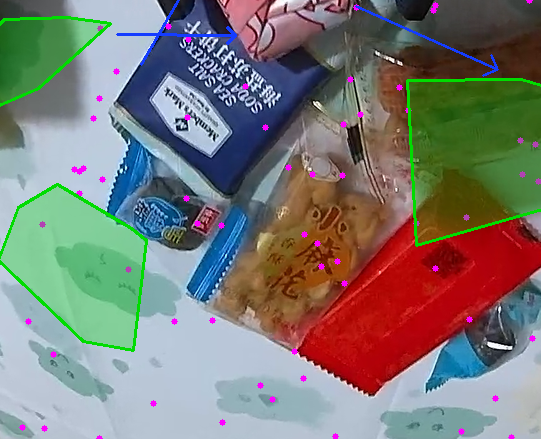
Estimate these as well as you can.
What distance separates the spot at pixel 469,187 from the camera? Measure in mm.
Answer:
141
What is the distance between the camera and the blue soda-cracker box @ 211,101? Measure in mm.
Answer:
138
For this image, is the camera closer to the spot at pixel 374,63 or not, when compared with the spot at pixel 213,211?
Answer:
Yes
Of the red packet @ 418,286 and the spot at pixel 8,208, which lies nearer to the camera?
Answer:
red packet @ 418,286
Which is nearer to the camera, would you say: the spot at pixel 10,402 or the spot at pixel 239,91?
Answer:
spot at pixel 239,91
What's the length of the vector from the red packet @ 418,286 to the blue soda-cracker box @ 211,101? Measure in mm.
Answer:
101
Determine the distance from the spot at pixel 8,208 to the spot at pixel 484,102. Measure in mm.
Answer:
229
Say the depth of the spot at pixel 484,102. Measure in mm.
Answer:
116
